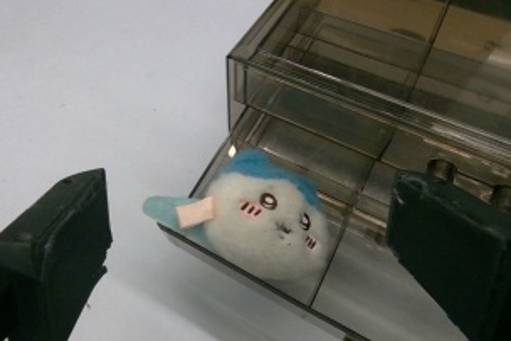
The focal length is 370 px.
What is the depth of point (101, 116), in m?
0.287
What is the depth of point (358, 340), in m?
0.144
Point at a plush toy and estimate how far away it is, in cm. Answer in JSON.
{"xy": [258, 217], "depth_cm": 15.8}
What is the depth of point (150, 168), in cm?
25.9
